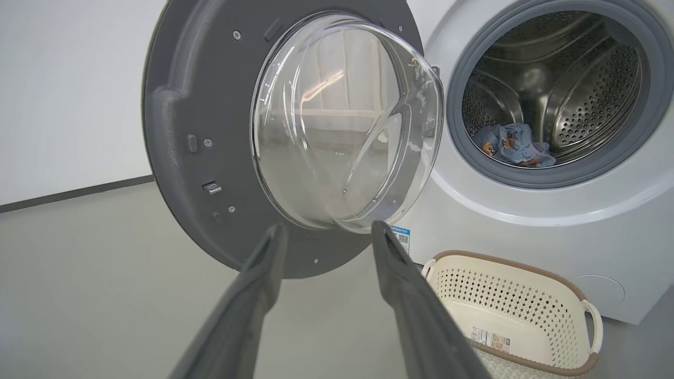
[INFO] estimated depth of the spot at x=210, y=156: 24.4 cm
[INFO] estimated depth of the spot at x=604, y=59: 55.5 cm
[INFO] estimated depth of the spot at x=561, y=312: 47.2 cm
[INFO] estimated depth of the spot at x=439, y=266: 57.2 cm
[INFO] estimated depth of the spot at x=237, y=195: 27.1 cm
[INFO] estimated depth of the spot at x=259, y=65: 25.0 cm
